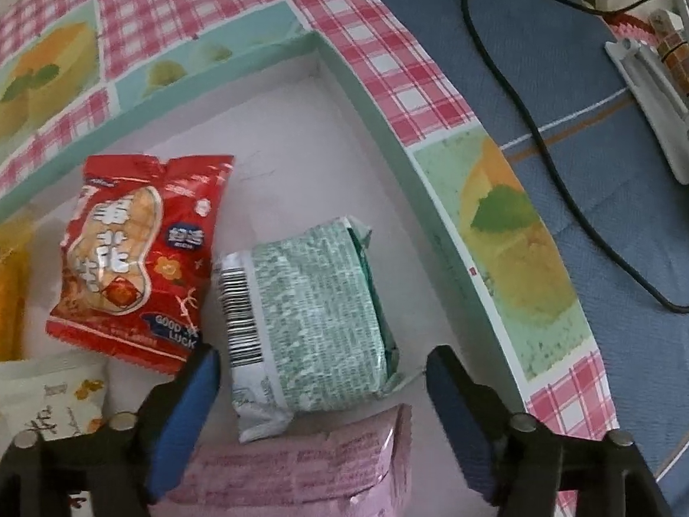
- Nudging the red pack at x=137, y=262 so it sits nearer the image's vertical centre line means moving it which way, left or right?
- right
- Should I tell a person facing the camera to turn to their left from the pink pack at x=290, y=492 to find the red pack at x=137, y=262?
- no
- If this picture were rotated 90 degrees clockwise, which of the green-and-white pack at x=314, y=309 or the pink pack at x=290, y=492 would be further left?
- the pink pack
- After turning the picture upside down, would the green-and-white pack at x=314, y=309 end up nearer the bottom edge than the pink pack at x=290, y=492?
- yes
